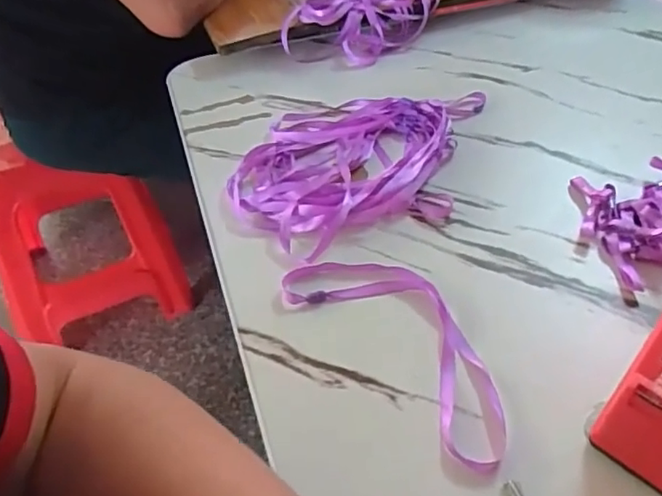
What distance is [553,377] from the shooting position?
0.41 m

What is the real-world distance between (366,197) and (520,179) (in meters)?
0.17

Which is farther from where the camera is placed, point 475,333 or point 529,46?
point 529,46

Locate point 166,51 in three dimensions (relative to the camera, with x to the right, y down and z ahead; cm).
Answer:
(-25.2, -30.6, 89.9)

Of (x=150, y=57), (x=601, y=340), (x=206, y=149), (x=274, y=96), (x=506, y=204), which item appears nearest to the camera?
(x=601, y=340)

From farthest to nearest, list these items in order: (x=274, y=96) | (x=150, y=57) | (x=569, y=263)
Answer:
1. (x=150, y=57)
2. (x=274, y=96)
3. (x=569, y=263)

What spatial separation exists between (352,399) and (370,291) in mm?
98

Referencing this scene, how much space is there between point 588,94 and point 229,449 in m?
0.63

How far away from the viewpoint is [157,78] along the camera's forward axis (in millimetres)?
941

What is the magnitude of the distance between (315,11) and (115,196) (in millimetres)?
722

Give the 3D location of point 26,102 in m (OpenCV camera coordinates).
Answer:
(-0.527, -0.260, 1.052)

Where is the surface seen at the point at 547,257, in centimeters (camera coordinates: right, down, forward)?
(19.0, 0.7, 49.5)

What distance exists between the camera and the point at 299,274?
0.50 meters

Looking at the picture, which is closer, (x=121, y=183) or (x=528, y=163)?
(x=528, y=163)

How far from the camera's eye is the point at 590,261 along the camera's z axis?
1.612 feet

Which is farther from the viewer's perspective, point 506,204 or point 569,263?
point 506,204

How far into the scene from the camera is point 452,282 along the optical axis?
1.592 feet

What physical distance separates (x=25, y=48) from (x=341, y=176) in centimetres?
67.9

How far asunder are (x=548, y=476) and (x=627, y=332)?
137 millimetres

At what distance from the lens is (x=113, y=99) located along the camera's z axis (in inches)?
39.39

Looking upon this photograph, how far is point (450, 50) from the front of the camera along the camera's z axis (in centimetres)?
81.3

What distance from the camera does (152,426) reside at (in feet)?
0.93

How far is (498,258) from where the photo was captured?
502mm
